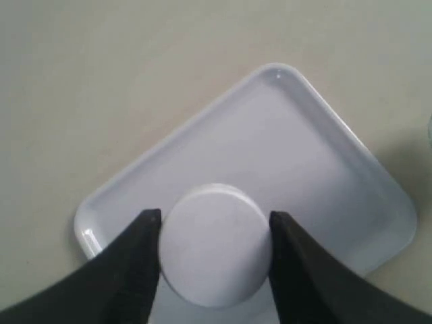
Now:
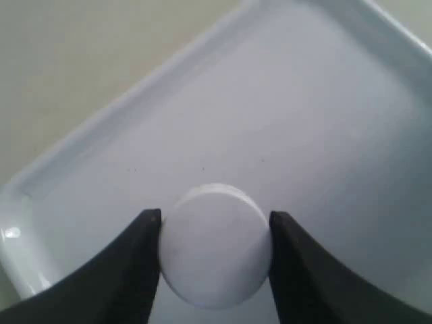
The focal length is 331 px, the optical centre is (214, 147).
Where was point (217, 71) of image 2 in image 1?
[215, 139]
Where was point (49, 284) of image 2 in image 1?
hidden
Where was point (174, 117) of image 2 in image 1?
[186, 168]
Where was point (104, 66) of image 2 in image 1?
[144, 130]
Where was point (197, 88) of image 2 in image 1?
[201, 150]
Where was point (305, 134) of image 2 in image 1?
[267, 186]
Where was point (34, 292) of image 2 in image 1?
hidden
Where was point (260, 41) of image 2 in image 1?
[243, 120]
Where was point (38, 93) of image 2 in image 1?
[104, 146]
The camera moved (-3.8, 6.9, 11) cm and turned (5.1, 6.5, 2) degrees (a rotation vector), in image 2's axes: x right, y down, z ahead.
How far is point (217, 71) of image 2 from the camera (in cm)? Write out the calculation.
In image 1: (215, 139)
Lens distortion: small
Corrected for the turn = (215, 139) rotated by (-5.1, -6.5, -2) degrees = (177, 169)
Disparity in y = 169 − 71 = 98 px
Pixels from centre = 169 − 147 = 22 px
Depth = (focal length × move down − pixels from centre × move ahead) / disparity = (331 × 6.9 − 22 × 11) / 98 = (2283.9 − 242) / 98 = 2041.9 / 98 = 20.8 cm
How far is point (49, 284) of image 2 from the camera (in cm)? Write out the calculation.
In image 1: hidden, so can't triangulate
Depth by eye ≈ 18.1 cm
